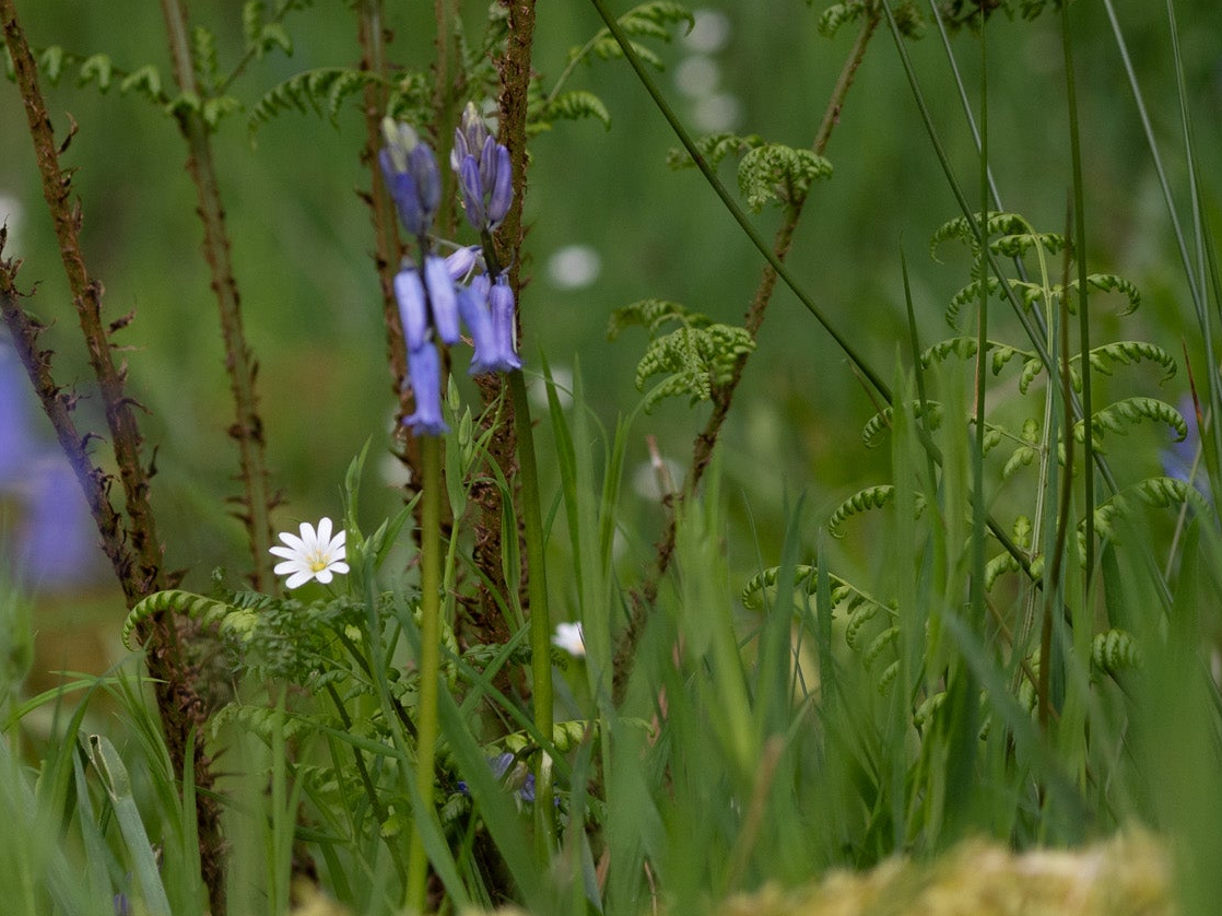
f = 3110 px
the cluster of bluebell buds at (455, 271) real-world length: 7.3 centimetres
